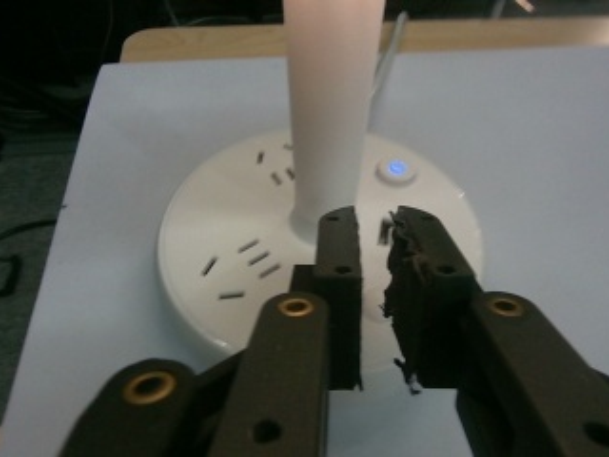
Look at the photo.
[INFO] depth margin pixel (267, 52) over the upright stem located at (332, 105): 9 inches
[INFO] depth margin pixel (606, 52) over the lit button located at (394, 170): 6 inches
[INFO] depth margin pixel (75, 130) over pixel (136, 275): 43 inches
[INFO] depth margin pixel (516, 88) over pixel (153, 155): 2 inches
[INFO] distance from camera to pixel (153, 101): 10 inches
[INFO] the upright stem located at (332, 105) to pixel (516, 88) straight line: 9 inches
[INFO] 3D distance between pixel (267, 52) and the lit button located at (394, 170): 8 inches
